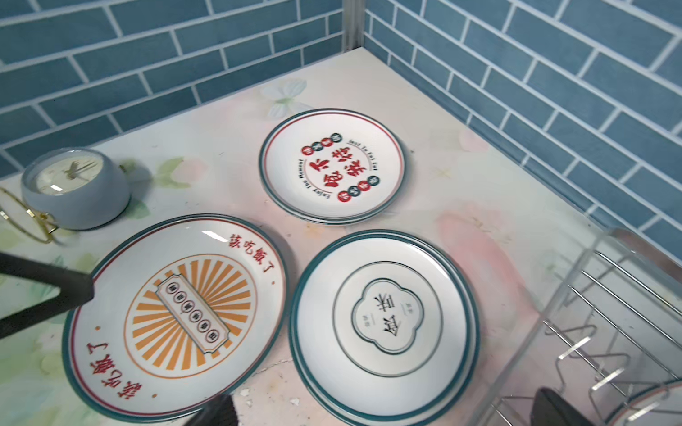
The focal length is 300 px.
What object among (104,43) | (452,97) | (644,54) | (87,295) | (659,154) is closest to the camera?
(87,295)

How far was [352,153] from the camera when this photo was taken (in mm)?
462

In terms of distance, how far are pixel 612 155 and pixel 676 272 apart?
179 mm

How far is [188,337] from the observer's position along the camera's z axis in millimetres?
318

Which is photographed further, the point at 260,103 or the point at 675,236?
the point at 260,103

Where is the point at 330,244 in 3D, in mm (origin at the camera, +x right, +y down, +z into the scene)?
(-9, 36, 359)

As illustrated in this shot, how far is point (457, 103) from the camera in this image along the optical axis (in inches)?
22.01

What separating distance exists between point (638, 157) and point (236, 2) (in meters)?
0.625

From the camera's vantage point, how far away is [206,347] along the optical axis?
1.026 ft

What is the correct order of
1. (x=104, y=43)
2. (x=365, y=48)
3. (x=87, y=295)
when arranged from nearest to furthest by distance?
(x=87, y=295), (x=104, y=43), (x=365, y=48)

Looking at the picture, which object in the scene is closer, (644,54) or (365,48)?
(644,54)

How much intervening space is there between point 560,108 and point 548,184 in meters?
0.120

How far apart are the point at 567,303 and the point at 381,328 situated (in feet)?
0.789

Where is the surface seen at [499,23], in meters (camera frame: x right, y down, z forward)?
(0.235, -0.260, 0.437)

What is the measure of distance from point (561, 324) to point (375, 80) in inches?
19.26

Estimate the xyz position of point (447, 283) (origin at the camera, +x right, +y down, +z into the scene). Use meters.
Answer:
(0.122, 0.076, 0.329)

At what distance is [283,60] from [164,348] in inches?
20.62

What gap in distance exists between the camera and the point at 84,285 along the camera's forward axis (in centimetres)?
20.1

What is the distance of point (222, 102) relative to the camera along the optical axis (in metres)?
0.541

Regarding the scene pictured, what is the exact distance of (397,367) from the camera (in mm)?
287

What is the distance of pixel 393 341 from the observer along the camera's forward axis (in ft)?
0.986

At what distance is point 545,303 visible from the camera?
0.341 m

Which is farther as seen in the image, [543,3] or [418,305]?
[543,3]
